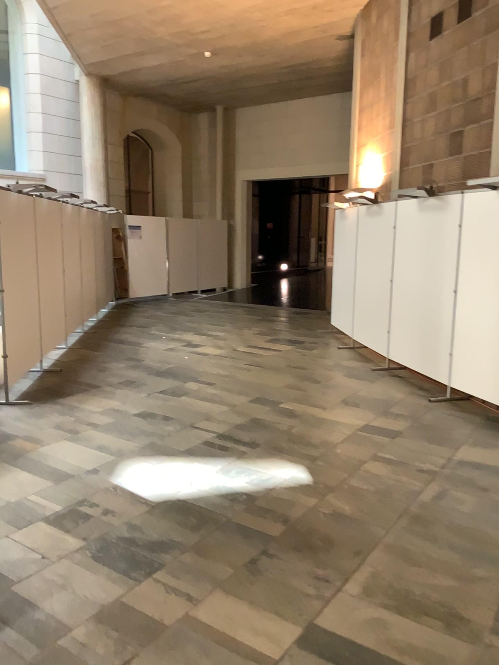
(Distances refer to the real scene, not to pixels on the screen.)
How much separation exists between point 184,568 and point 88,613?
48 cm

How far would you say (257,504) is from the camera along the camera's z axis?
3268 millimetres

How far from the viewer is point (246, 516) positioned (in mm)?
3117

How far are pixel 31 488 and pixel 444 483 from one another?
8.51 ft

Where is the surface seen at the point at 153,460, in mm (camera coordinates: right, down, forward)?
(-662, 937, 3848)

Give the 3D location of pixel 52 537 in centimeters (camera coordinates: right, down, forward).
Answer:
(-102, 110, 286)

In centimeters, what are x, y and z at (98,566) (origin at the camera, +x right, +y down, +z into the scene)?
(-71, 114, 262)

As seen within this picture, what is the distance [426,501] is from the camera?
3301mm

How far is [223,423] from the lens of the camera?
456 centimetres

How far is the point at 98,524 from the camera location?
2.99m

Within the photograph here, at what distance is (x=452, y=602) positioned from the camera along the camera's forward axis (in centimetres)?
240

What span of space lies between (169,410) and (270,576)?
2440mm

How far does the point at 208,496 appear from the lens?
336cm

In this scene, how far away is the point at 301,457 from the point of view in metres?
3.92

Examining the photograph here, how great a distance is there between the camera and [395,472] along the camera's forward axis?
3674 mm

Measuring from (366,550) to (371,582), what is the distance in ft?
0.84
